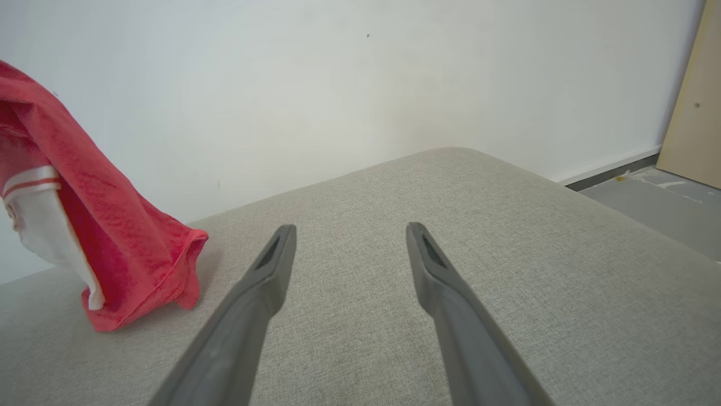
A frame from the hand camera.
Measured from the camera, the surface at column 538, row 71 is 62.1 centimetres away.
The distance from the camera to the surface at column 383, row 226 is 29.9 centimetres.
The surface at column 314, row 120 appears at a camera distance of 56.9 centimetres.
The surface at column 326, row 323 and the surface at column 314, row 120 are 46.6 centimetres apart.
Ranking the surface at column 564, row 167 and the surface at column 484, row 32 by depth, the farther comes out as the surface at column 564, row 167.
